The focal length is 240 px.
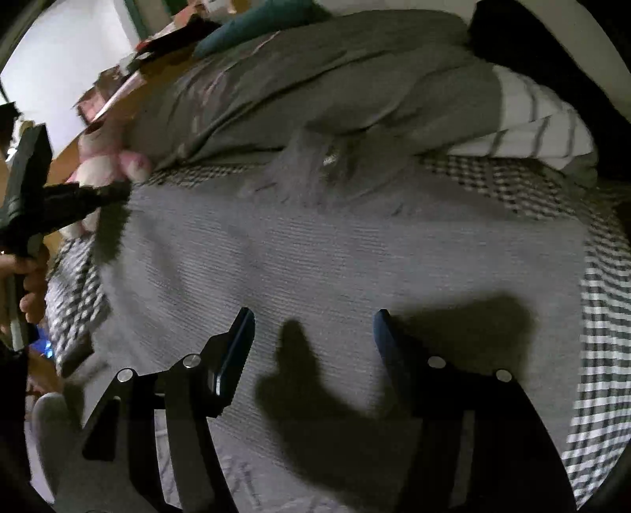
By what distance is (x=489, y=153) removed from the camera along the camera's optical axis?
0.637ft

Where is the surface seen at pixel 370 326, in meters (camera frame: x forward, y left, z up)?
(0.154, -0.036, -0.048)

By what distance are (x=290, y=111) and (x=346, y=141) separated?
86 millimetres

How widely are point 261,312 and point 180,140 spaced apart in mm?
365

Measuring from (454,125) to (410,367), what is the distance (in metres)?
0.240

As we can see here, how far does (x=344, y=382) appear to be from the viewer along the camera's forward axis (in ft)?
0.446

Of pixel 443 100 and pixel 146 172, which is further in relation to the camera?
pixel 146 172

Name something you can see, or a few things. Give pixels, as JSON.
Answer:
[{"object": "black-and-white checked sheet", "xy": [599, 315]}, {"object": "large grey ribbed garment", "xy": [335, 257]}, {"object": "striped pillow", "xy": [532, 122]}]

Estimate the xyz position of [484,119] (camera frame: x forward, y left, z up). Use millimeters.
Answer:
(182, -180, 143)

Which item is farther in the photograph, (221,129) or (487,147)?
(221,129)

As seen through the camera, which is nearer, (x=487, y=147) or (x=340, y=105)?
(x=487, y=147)

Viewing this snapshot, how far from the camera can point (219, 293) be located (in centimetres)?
18.9

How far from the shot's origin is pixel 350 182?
221 mm

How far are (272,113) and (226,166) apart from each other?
9.6 centimetres

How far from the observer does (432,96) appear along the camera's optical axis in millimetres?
203

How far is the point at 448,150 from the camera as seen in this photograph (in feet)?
0.696

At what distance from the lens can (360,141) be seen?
236 millimetres

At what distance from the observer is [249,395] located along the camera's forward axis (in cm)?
14.1
